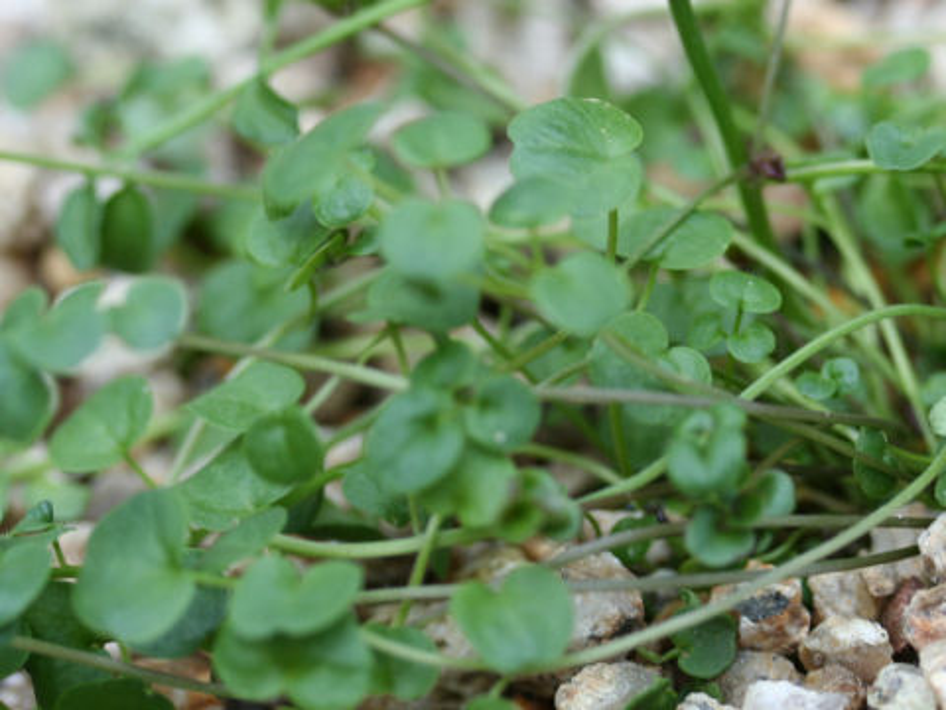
Question: Estimate the distance between the camera and the small stone seen at <596, 604>.
A: 8.8 inches
B: 5.7 inches
C: 13.4 inches
D: 3.8 inches
Answer: B

Question: What gripper opening do I need for the round green leaf seen at <136, 570>?
Answer: 0.3 inches

Question: What's the range from the camera to the round green leaf seen at <136, 570>?
A: 5.0 inches
B: 3.1 inches
Answer: A

Question: Planning a pinch grasp on the small stone seen at <596, 604>: how wide is it?
Answer: 0.3 inches

